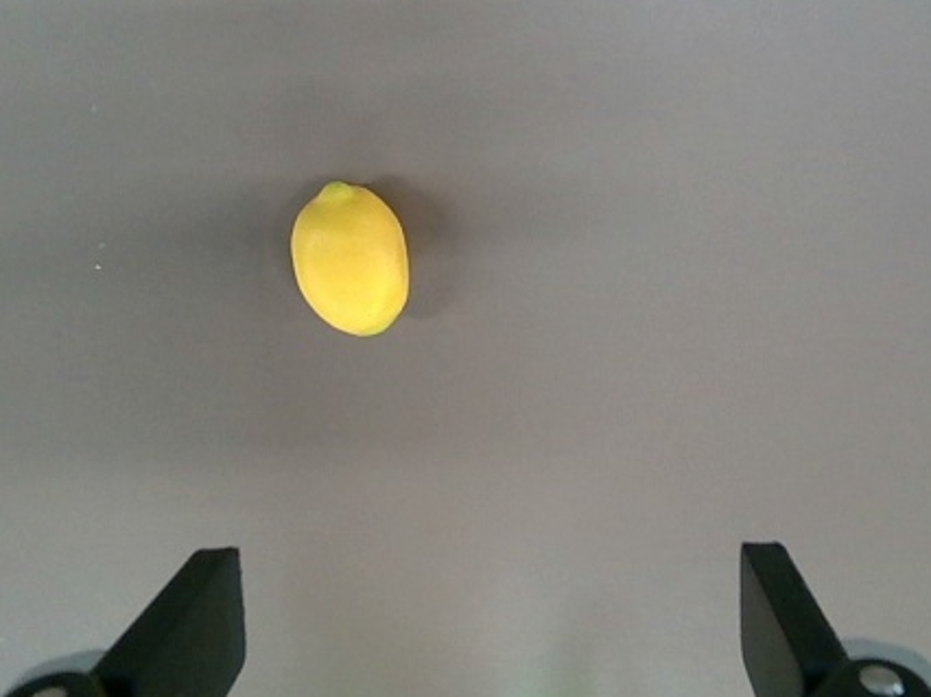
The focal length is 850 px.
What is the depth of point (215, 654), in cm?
13.9
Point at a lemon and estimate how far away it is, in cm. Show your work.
Pixel: (350, 261)
Opposite edges: (349, 184), (349, 335)
Size in the image = 335 − 184 = 151 px
Physical size ≈ 8.6 cm
Depth = focal length × physical size ÷ size in the image = 850 × 8.6 ÷ 151 = 48.4 cm
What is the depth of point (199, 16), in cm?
46.7
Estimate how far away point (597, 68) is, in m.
0.48
